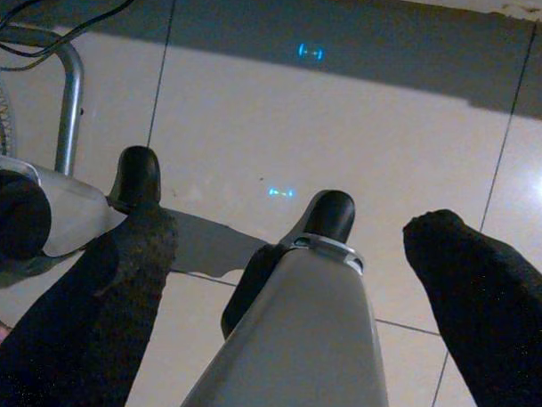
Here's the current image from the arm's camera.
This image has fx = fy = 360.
[INFO] the spot at pixel <91, 213>/the spot at pixel <517, 65> farther from lens: the spot at pixel <517, 65>
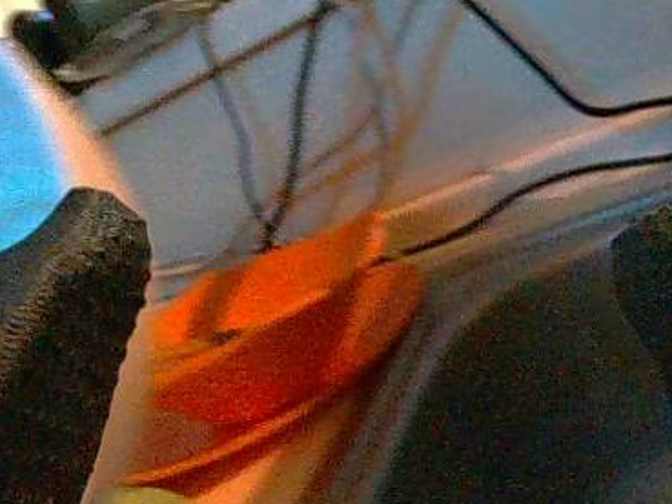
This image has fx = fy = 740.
[INFO] the spot at pixel <627, 44>/the spot at pixel <11, 290> farther from lens: the spot at pixel <627, 44>
